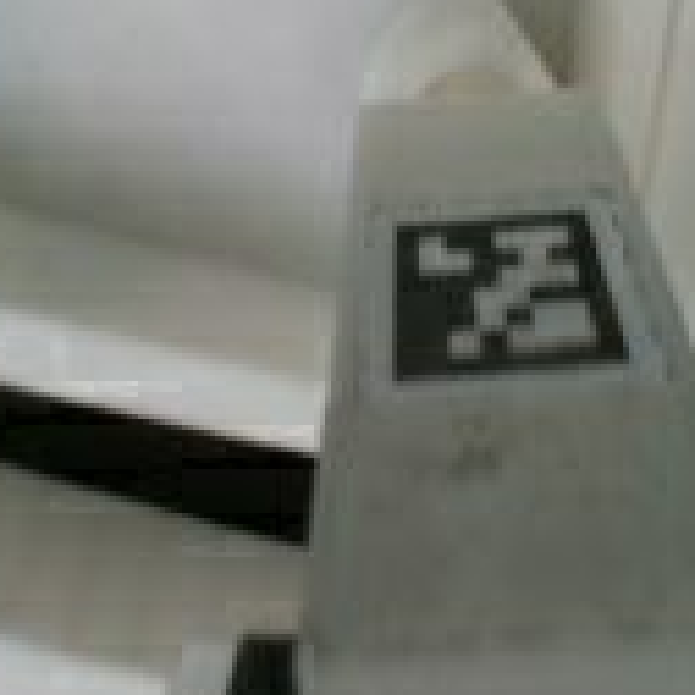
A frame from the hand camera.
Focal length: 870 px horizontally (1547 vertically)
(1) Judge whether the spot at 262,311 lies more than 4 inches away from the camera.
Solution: yep
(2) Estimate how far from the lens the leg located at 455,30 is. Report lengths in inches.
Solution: 5.1 inches
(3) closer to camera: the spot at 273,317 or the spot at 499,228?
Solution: the spot at 499,228
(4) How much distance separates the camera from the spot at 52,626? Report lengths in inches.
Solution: 5.8 inches
